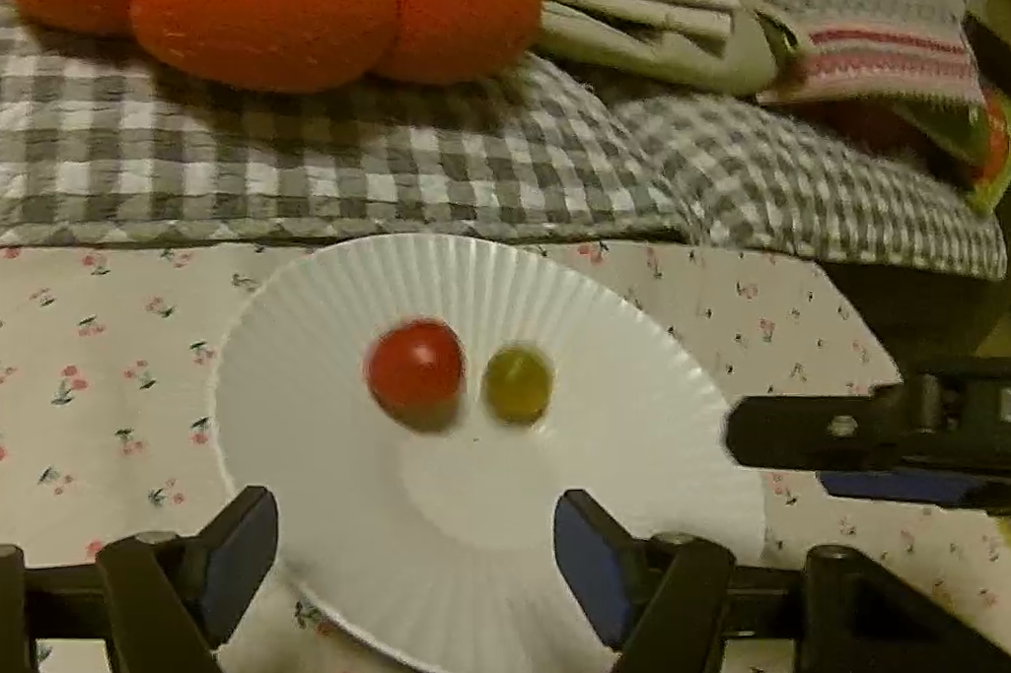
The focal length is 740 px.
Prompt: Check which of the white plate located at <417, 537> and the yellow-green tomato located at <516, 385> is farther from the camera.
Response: The yellow-green tomato.

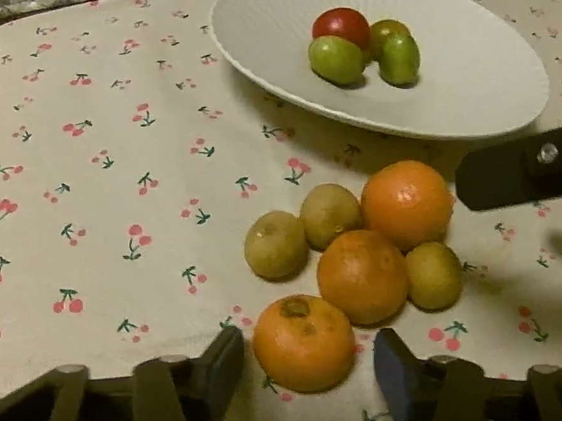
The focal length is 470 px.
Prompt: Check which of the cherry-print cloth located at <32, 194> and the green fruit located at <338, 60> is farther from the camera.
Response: The green fruit.

